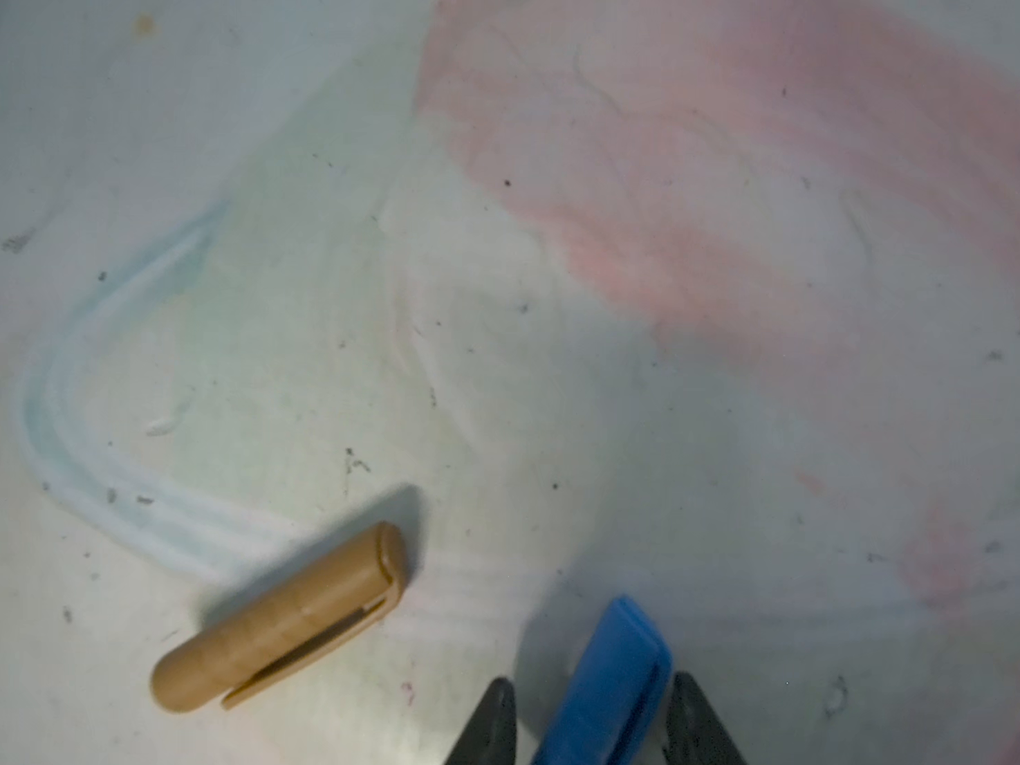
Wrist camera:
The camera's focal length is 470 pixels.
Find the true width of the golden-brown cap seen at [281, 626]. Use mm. 17 mm
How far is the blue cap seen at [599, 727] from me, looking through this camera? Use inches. 3.4 in
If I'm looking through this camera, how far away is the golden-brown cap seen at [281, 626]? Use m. 0.096 m
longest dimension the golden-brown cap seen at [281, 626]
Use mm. 59 mm
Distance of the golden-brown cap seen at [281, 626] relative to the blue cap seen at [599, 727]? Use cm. 6.7 cm
